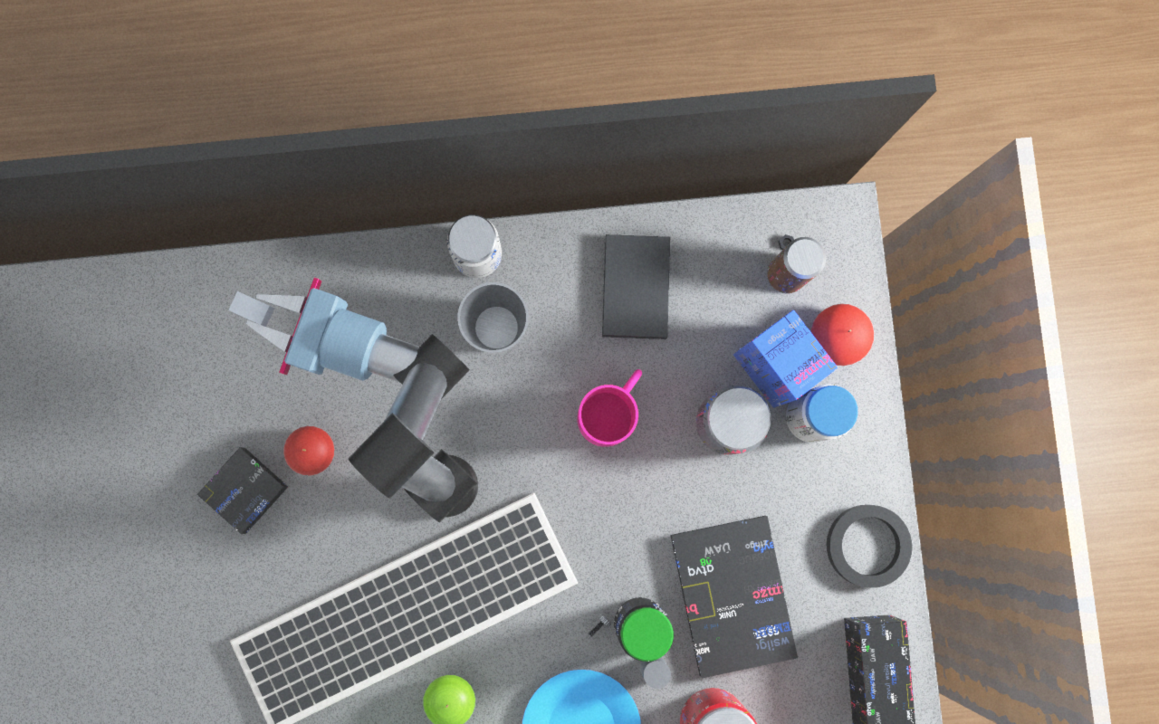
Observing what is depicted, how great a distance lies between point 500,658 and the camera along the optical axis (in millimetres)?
1729

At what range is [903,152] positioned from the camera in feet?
8.201

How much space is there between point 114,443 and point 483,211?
0.603m

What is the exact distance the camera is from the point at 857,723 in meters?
1.704

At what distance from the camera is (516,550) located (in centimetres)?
172.6

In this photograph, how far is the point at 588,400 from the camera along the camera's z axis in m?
1.759

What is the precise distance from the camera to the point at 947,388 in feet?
6.767

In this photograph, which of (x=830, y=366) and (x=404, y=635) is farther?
(x=404, y=635)

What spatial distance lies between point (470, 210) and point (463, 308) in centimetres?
29.4

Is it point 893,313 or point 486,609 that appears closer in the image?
point 486,609

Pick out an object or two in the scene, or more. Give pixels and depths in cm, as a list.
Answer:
- can [796, 265]: 165.0 cm
- block [251, 309]: 155.9 cm

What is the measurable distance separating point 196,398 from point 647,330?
1.967 ft

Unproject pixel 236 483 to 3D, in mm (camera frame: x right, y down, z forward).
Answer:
(-441, 157, 1714)

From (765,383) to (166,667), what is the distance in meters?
0.854

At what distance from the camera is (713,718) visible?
158.3cm

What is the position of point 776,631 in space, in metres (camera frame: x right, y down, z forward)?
(0.254, 0.347, 1.718)

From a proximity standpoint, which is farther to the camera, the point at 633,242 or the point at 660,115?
the point at 633,242

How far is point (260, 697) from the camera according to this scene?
1.705 m
